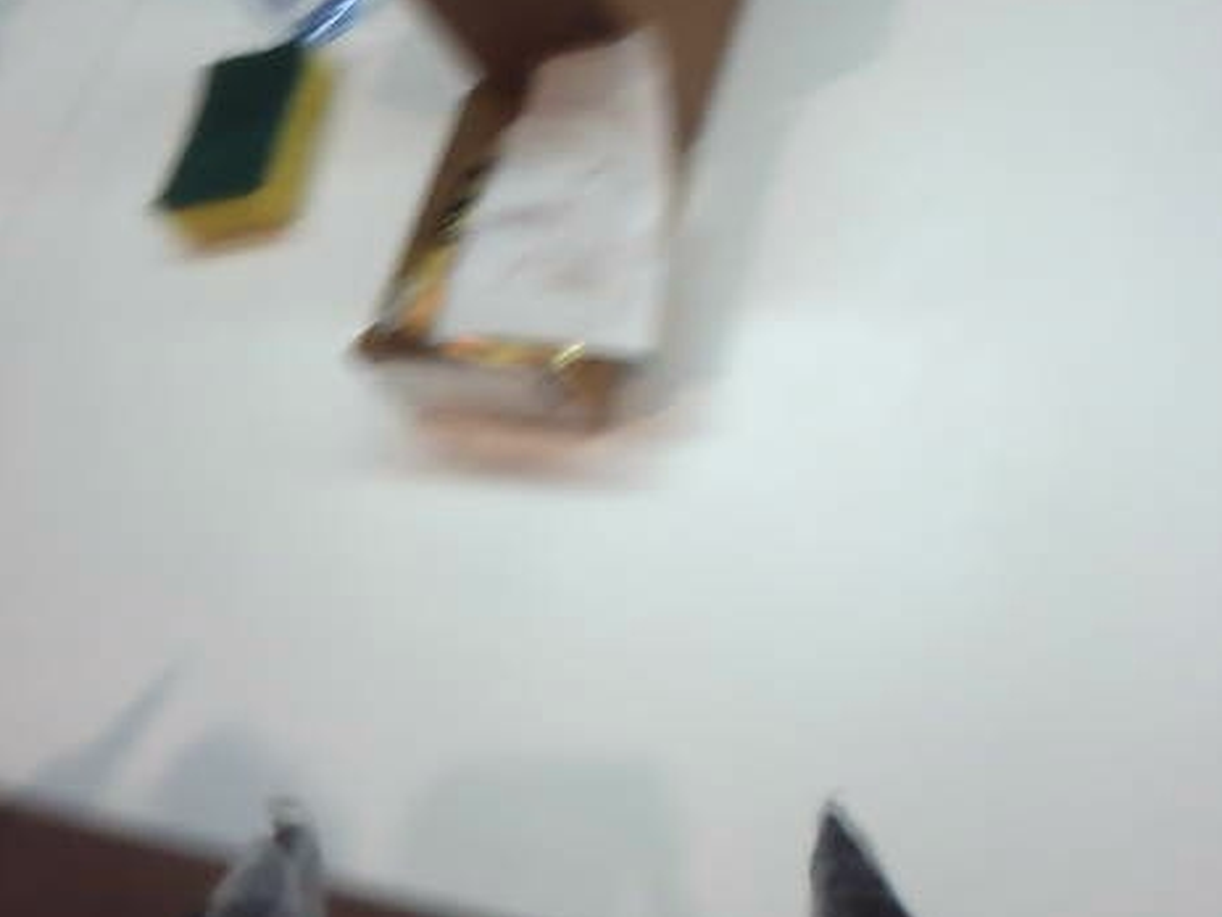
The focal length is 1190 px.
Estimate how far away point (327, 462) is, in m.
0.544
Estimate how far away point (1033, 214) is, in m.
0.460
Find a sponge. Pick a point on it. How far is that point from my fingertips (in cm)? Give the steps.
Where the fingertips would meet: pixel (572, 826), depth ≈ 9.6 cm
Sponge: pixel (243, 164), depth ≈ 62.6 cm
Ahead = object depth - fingertip depth = 62.6 - 9.6 = 53.0 cm
Right of the fingertips ≈ -22.1 cm
Down from the fingertips ≈ -13.9 cm
Total distance = sqrt(ahead^2 + right^2 + down^2) = sqrt(53.0^2 + (-22.1)^2 + (-13.9)^2) = 59.1 cm
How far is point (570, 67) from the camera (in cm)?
49.5
